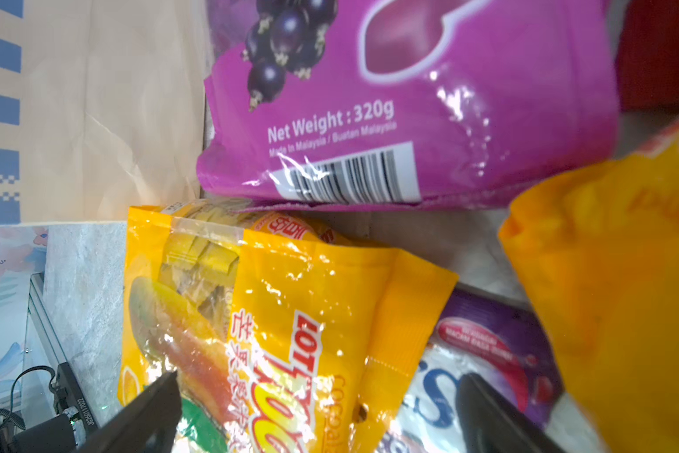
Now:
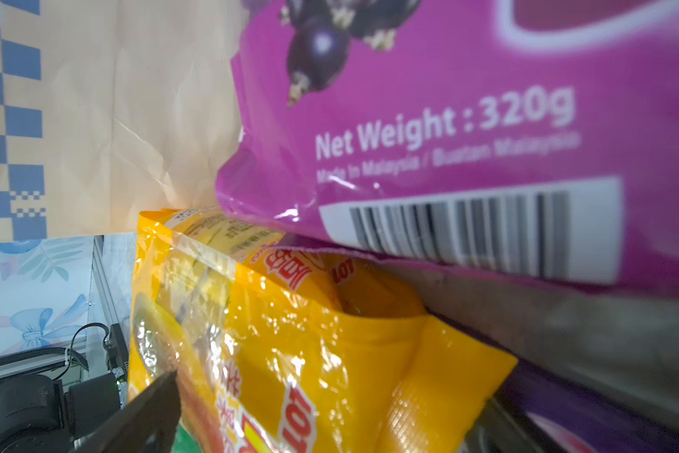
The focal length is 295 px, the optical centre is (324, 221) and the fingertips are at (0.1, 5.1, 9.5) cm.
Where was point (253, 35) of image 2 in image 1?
[222, 66]
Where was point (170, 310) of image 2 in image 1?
[172, 285]
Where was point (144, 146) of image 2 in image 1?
[114, 139]
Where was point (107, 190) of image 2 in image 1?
[80, 178]
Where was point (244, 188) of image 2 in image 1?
[219, 167]
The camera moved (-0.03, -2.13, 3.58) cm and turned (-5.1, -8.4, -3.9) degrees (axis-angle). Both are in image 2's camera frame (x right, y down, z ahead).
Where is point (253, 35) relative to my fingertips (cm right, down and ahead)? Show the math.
In image 1: (222, 66)
Lens distortion: small
Corrected for the turn = (222, 66) rotated by (5.1, 8.4, 3.9) degrees = (276, 32)
Disparity in x = 276 - 253 = 23 px
Pixels from centre = 276 - 324 = -48 px
Depth = (focal length * move right - pixels from centre * move ahead) / disparity = (295 * (-0.03) - (-48) * 3.58) / 23 = (-8.85 - (-171.84)) / 23 = 162.99 / 23 = 7.1 cm
Right of the camera ≈ -1.7 cm
Down from the camera ≈ -4.2 cm
From the fingertips = (right, down, depth) - fingertips = (-1.7, -4.2, 7.1) - (0.1, 5.1, 9.5) = (-1.8, -9.3, -2.4) cm
Between the fingers? no
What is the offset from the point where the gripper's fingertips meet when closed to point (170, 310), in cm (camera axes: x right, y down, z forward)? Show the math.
In image 1: (172, 285)
Lens distortion: small
Corrected for the turn = (172, 285) rotated by (5.1, 8.4, 3.9) degrees = (222, 247)
Disparity in y = 247 - 310 = -63 px
Pixels from centre = 247 - 221 = 26 px
Depth = (focal length * move down - pixels from centre * move ahead) / disparity = (295 * (-2.13) - 26 * 3.58) / (-63) = (-628.35 - 93.08) / (-63) = -721.43 / (-63) = 11.5 cm
Right of the camera ≈ -6.0 cm
Down from the camera ≈ 3.2 cm
From the fingertips = (right, down, depth) - fingertips = (-6.0, 3.2, 11.5) - (0.1, 5.1, 9.5) = (-6.1, -1.9, 2.0) cm
Between the fingers? no
